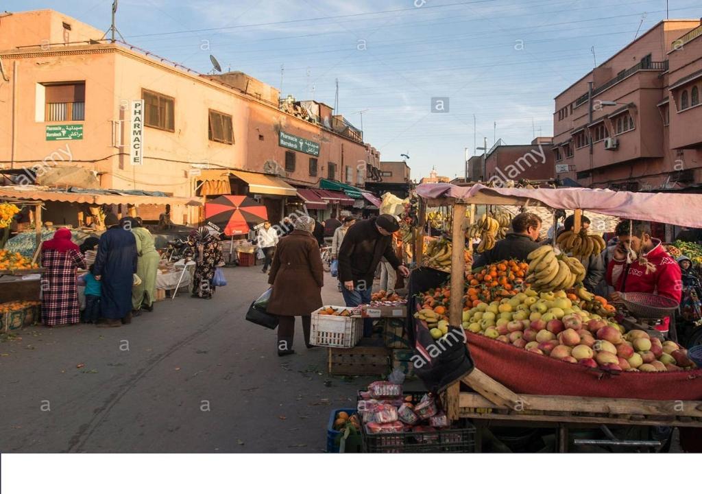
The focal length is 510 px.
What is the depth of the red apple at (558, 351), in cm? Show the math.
Opposite edges: (549, 353), (570, 353)
Real size: about 15.8 cm
Size in pixels = 570 - 549 = 21 px
Distance = focal length * real size / size in pixels = 510 * 15.8 / 21 = 383.7 cm
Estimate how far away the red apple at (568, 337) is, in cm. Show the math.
Opposite edges: (559, 337), (580, 337)
Real size: about 16.4 cm
Size in pixels = 580 - 559 = 21 px
Distance = focal length * real size / size in pixels = 510 * 16.4 / 21 = 398.3 cm
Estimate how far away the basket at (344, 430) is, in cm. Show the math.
Opposite edges: (344, 408), (344, 453)
Real size: about 35.1 cm
Size in pixels = 453 - 408 = 45 px
Distance = focal length * real size / size in pixels = 510 * 35.1 / 45 = 397.8 cm
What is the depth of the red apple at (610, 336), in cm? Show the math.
Opposite edges: (596, 332), (621, 341)
Real size: about 20.4 cm
Size in pixels = sqrt((621 - 596)^2 + (341 - 332)^2) = 27 px
Distance = focal length * real size / size in pixels = 510 * 20.4 / 27 = 385.3 cm
